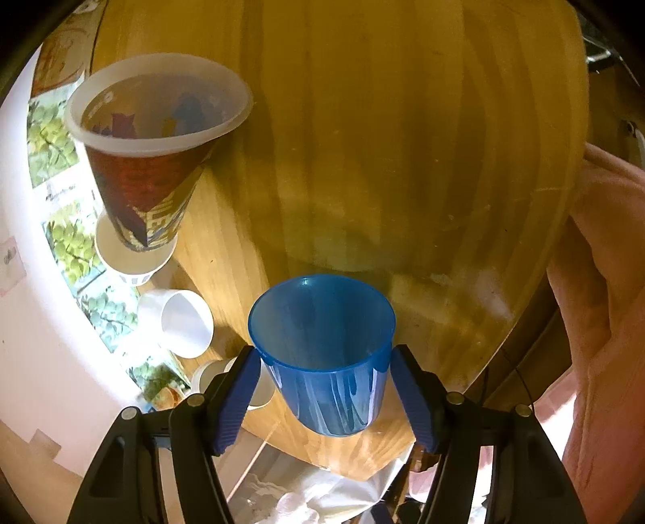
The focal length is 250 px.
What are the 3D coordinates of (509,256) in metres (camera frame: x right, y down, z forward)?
(0.084, -0.013, 0.092)

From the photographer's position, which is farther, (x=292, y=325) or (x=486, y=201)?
(x=292, y=325)

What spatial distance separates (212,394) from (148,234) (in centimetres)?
10.2

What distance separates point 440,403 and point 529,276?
0.08m

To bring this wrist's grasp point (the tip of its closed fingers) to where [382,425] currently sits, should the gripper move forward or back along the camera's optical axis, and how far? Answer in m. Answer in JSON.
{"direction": "forward", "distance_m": 0.090}

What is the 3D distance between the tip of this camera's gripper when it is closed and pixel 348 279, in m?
0.04

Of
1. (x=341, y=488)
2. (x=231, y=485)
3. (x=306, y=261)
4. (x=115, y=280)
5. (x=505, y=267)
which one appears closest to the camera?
(x=505, y=267)

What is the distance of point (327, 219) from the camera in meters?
0.12

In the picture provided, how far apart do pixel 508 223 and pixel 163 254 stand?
8.34 inches

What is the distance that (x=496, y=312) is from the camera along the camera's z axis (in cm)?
10.9

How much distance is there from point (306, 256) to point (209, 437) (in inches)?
4.12

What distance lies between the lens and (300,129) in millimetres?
100

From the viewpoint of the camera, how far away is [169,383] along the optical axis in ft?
1.59

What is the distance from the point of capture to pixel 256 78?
0.292ft

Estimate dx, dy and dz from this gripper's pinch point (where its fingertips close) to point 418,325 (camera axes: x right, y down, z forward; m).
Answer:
(0.051, -0.013, 0.005)

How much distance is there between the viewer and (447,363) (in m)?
0.14

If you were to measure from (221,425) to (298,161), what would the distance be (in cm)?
11.6

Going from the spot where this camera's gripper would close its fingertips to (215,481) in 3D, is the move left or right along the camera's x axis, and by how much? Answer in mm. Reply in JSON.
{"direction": "left", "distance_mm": 29}

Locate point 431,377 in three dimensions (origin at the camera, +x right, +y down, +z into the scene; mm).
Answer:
(40, 35, 84)

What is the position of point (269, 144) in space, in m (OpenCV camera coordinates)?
(-0.029, -0.071, 0.109)

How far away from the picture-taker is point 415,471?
4.264 feet

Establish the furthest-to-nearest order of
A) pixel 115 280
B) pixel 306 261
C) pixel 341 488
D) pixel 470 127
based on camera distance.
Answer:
pixel 341 488 > pixel 115 280 > pixel 306 261 > pixel 470 127

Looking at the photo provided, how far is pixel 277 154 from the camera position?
0.365 feet

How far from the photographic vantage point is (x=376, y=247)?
12.0 centimetres

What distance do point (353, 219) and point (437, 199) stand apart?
41 millimetres

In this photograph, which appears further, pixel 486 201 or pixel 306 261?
pixel 306 261

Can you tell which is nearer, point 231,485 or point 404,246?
point 404,246
